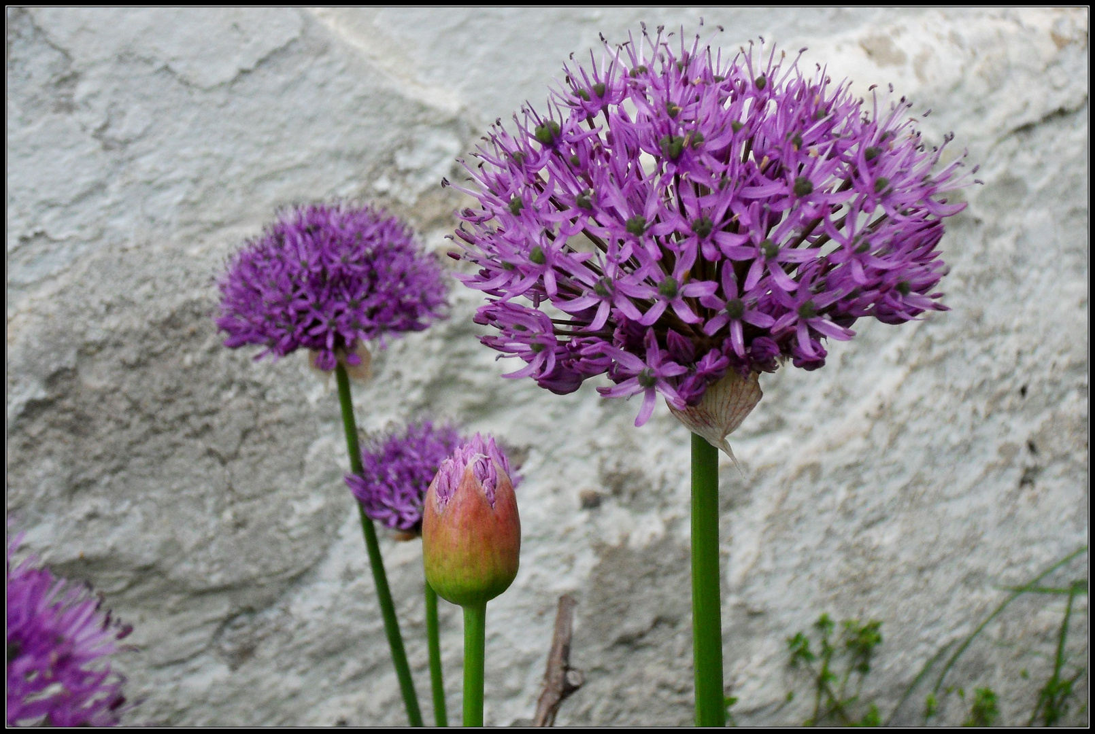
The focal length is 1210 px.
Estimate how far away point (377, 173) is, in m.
0.509
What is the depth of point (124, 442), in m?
0.480
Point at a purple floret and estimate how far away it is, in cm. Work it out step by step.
Pixel: (698, 221)
Opposite edges: (461, 256), (965, 181)
Size in pixels = sqrt((965 - 461)**2 + (256 - 181)**2) = 510 px
True size ~ 11.9 cm
Depth = focal length * true size / size in pixels = 1210 * 11.9 / 510 = 28.2 cm
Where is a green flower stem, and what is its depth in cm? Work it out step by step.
Pixel: (705, 586)
Opposite edges: (698, 435), (710, 724)
Size in pixels = sqrt((710 - 698)**2 + (724 - 435)**2) = 289 px
True size ~ 6.7 cm
Depth = focal length * true size / size in pixels = 1210 * 6.7 / 289 = 28.1 cm
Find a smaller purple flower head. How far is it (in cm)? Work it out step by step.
Pixel: (328, 283)
Opposite edges: (222, 299), (441, 268)
Size in pixels = sqrt((441 - 222)**2 + (299 - 268)**2) = 221 px
True size ~ 7.3 cm
Depth = focal length * true size / size in pixels = 1210 * 7.3 / 221 = 40.0 cm
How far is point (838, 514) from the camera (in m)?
0.566
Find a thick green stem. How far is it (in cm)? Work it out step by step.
Pixel: (378, 559)
Opposite edges: (339, 365), (414, 723)
Size in pixels = sqrt((414 - 339)**2 + (723 - 365)**2) = 366 px
True size ~ 11.9 cm
Depth = focal length * true size / size in pixels = 1210 * 11.9 / 366 = 39.3 cm
